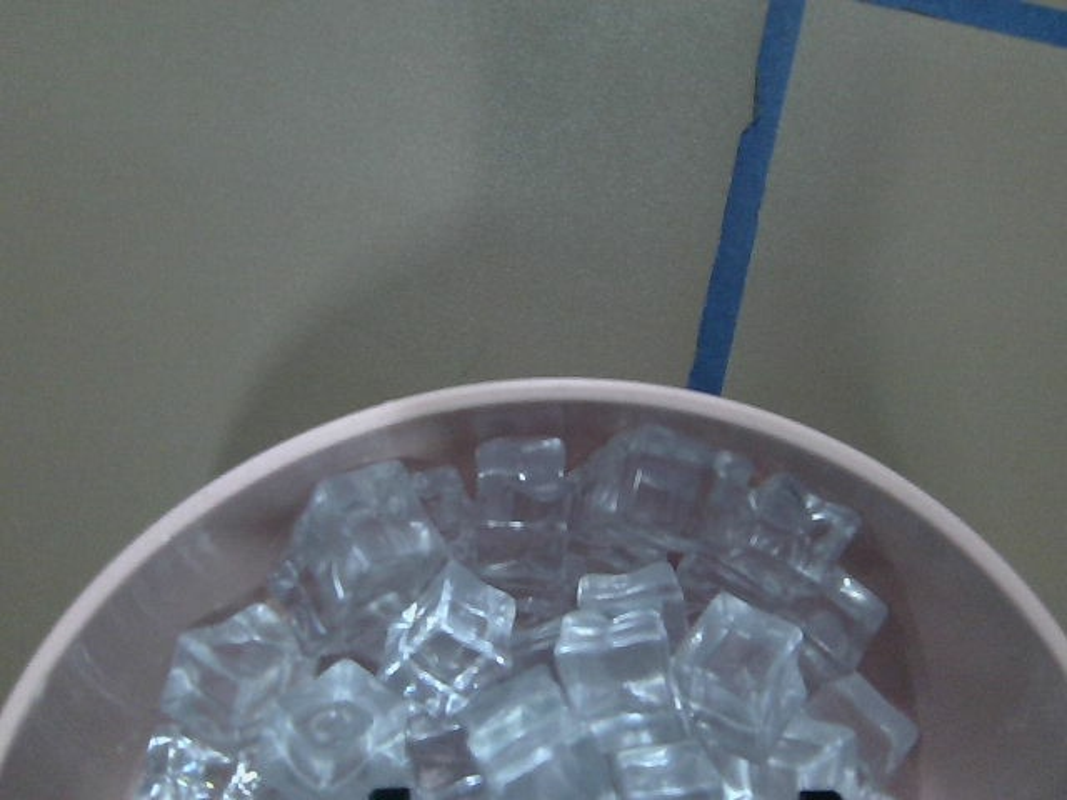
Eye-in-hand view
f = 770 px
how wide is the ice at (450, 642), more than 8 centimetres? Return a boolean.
false

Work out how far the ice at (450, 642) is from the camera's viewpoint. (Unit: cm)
Somewhere near 16.7 centimetres.

